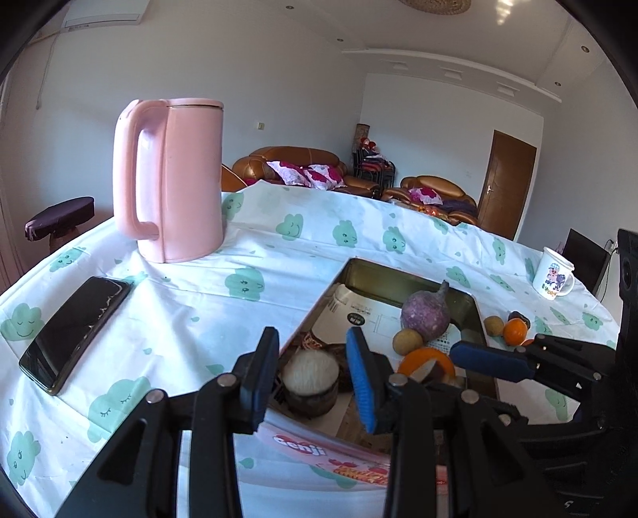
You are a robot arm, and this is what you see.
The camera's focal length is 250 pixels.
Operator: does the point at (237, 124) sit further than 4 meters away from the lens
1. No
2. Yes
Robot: 1
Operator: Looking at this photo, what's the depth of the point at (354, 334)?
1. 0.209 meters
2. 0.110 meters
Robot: 2
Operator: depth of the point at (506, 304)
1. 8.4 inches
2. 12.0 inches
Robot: 2
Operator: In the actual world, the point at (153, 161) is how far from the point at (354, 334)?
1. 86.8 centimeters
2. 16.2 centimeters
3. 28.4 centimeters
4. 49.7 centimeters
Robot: 3
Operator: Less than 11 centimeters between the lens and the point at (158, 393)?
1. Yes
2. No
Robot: 1
